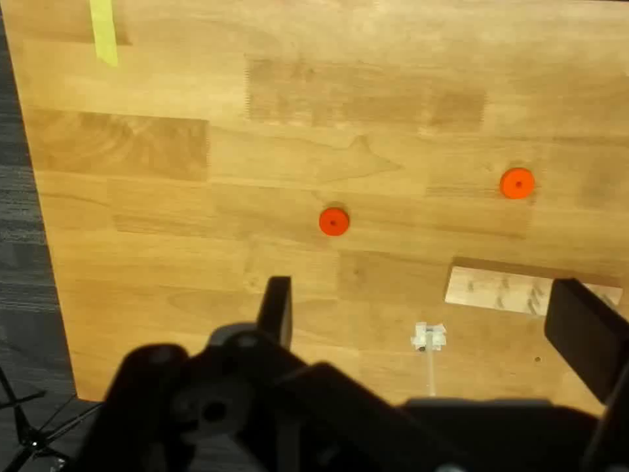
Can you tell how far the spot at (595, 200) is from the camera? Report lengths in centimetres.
roughly 56.2 cm

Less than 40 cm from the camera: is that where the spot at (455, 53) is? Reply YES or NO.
NO

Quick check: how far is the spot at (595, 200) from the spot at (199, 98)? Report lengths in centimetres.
roughly 48.3 cm

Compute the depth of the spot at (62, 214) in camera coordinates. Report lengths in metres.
roughly 0.646 m

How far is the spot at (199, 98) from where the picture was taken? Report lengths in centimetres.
roughly 56.9 cm

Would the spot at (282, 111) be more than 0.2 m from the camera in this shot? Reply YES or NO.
YES

